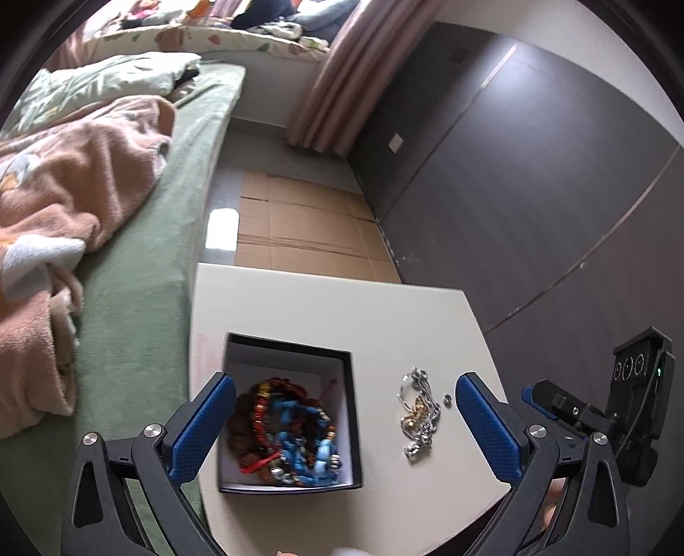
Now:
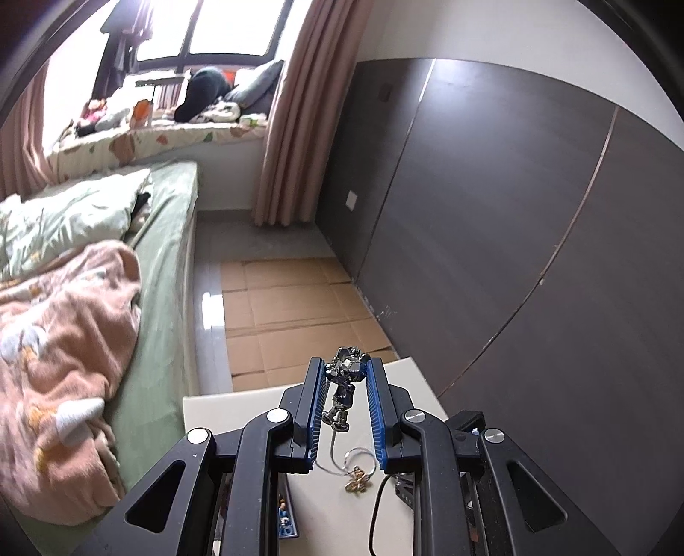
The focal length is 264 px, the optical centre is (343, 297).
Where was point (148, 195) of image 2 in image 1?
[196, 72]
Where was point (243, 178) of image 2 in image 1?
[287, 96]
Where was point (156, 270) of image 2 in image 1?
[193, 133]
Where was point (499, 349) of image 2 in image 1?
[524, 320]
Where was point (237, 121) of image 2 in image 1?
[297, 40]
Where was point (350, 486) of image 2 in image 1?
[407, 420]
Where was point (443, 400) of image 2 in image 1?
hidden
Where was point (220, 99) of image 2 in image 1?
[282, 19]
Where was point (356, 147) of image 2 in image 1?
[414, 95]
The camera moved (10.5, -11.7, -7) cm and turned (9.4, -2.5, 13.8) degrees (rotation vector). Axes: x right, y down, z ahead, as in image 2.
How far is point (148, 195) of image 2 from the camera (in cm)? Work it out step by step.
In image 1: (196, 72)
Lens distortion: too large to triangulate
Depth by eye: about 65.3 cm
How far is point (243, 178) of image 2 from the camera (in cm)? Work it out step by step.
In image 1: (287, 96)
Lens distortion: too large to triangulate
Depth by eye: about 143.8 cm
